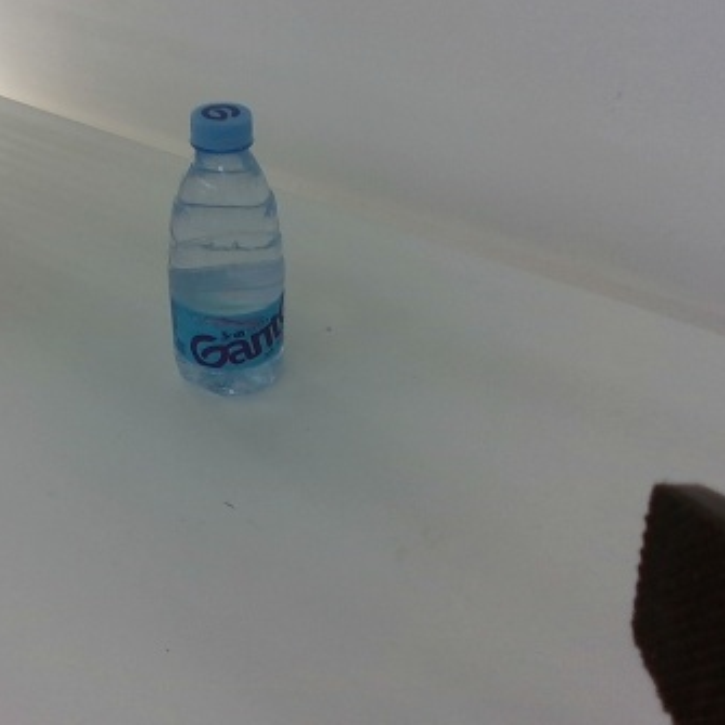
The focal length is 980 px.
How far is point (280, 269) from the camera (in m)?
0.539
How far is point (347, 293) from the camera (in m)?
0.654
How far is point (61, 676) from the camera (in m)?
0.419
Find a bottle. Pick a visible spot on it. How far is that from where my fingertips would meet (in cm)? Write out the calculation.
Where the fingertips would meet: pixel (276, 594), depth: about 11.9 cm
Bottle: pixel (226, 223), depth: about 50.9 cm
Ahead = object depth - fingertip depth = 50.9 - 11.9 = 39.0 cm
Right of the fingertips: about -0.5 cm
Down from the fingertips: about -8.9 cm
Distance = sqrt(ahead^2 + right^2 + down^2) = sqrt(39.0^2 + (-0.5)^2 + (-8.9)^2) = 40.0 cm
